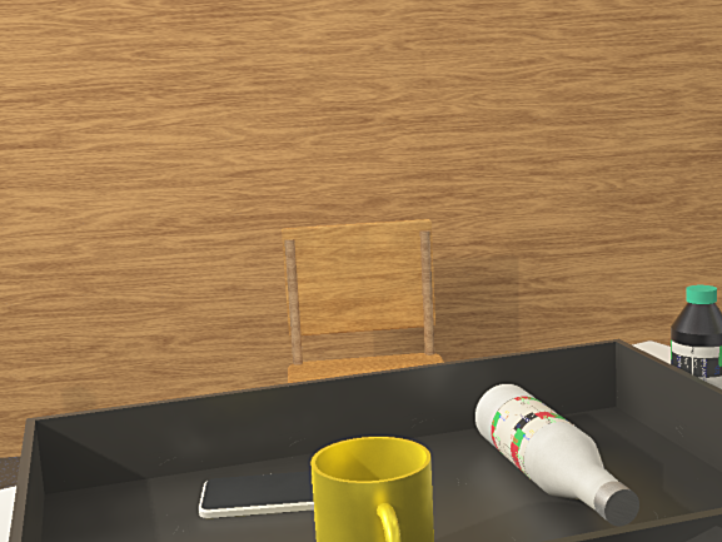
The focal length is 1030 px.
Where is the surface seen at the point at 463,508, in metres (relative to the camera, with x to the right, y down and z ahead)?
(0.087, 0.201, 0.870)

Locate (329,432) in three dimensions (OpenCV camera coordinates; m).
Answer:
(-0.031, 0.159, 1.013)

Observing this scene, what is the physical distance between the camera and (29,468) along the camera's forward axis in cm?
82.1

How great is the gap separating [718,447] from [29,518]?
1.918 ft

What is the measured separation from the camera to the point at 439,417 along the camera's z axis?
3.417 feet

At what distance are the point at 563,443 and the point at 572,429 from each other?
0.82 inches

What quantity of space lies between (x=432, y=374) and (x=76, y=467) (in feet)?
1.15

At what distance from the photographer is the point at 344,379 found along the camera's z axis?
100.7 centimetres

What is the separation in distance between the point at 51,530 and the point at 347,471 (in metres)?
0.29

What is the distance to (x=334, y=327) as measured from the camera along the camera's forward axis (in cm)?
293.1

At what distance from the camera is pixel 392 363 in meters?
2.90

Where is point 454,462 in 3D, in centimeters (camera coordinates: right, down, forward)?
(8.9, 18.1, 96.9)

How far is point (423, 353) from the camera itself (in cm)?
297.4

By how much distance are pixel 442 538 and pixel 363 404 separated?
22.3 cm

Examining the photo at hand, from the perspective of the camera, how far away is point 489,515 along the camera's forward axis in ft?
2.81

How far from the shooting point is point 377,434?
1027mm

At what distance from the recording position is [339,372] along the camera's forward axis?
284.1 centimetres
